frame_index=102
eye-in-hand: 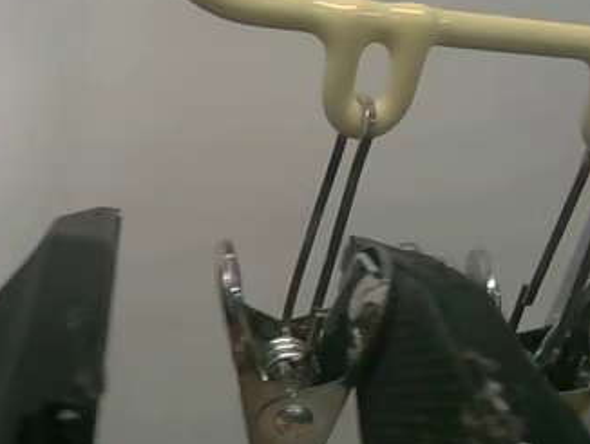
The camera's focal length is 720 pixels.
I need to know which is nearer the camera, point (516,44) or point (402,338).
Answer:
point (402,338)
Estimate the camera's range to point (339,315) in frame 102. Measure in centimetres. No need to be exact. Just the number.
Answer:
11
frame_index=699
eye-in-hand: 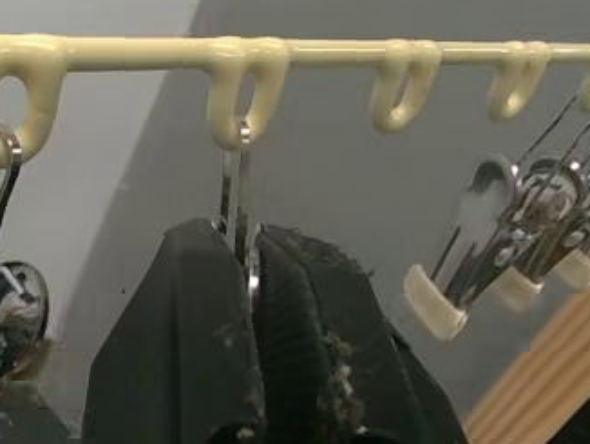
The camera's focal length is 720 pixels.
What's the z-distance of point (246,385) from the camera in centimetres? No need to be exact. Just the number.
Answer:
7
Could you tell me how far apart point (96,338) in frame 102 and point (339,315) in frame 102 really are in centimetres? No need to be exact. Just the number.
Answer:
5
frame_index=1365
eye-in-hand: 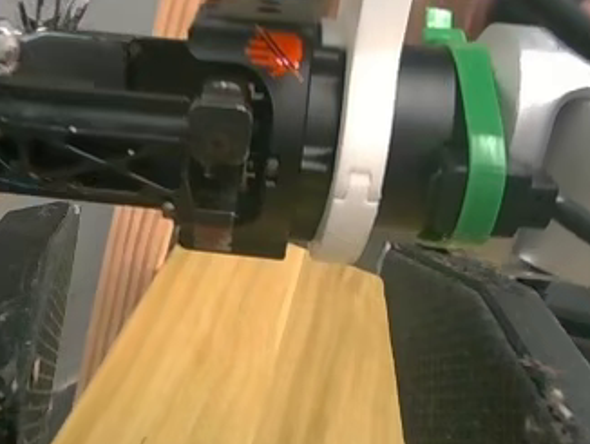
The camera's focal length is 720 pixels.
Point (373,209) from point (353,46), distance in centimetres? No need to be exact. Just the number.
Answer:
3
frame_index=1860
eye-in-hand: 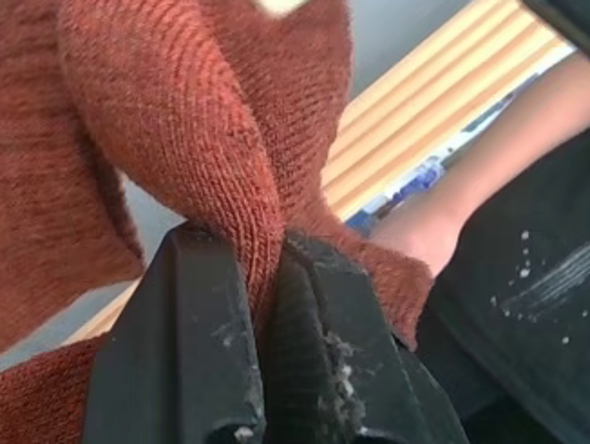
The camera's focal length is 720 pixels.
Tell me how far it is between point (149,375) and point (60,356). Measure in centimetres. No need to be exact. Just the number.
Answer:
4
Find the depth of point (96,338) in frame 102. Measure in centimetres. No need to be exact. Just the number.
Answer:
7
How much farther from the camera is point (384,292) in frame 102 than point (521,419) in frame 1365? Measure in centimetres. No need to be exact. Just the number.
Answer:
2
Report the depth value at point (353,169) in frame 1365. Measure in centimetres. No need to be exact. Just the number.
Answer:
14
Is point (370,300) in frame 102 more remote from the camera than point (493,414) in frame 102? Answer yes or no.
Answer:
Yes.
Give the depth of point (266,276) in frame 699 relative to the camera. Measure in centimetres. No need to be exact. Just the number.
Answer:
9
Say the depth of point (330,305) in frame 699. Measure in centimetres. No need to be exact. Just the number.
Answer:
8
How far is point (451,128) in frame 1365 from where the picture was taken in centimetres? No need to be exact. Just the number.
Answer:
15
